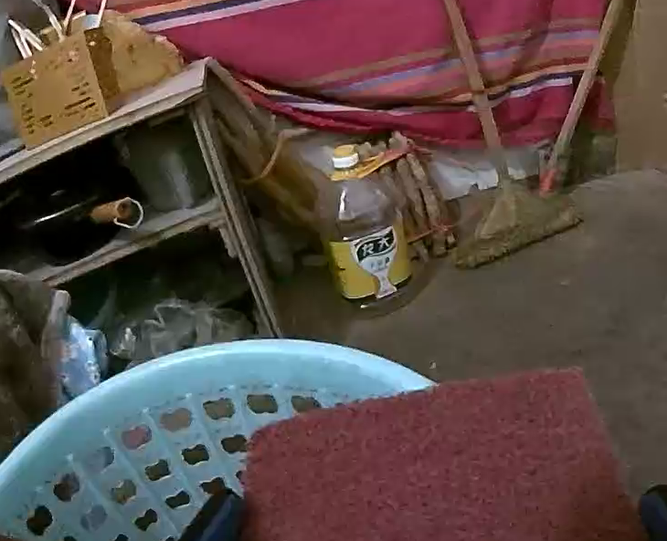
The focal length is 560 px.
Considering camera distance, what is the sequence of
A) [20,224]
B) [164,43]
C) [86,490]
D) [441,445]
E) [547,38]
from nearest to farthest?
[441,445] < [86,490] < [20,224] < [164,43] < [547,38]

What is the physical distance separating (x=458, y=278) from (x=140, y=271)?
0.65 m

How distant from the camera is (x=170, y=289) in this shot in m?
1.07

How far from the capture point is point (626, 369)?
838 millimetres

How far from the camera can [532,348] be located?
944 mm

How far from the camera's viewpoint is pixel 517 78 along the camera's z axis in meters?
1.26

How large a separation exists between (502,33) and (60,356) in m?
1.15

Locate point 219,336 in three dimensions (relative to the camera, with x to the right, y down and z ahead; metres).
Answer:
(-0.214, 0.118, 1.031)

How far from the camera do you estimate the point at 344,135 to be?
4.110 ft

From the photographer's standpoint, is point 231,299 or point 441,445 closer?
point 441,445

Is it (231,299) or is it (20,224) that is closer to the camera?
(20,224)

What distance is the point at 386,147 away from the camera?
119.0 cm

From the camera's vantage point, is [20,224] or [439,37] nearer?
[20,224]

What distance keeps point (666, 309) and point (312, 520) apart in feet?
3.40

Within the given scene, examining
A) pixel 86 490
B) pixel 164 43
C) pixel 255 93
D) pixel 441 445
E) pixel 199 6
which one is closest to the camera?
pixel 441 445

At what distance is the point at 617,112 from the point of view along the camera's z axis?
53.56 inches

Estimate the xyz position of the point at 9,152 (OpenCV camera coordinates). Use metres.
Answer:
(-0.522, -0.197, 0.778)

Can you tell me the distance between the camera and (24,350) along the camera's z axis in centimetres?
41.8

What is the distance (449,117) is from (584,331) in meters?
0.60

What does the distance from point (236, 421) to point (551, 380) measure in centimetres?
18.5

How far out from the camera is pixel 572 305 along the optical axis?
1012mm

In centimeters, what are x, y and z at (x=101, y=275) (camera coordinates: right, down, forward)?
(-45.6, -0.1, 103.8)

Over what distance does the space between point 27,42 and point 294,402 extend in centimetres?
78.7
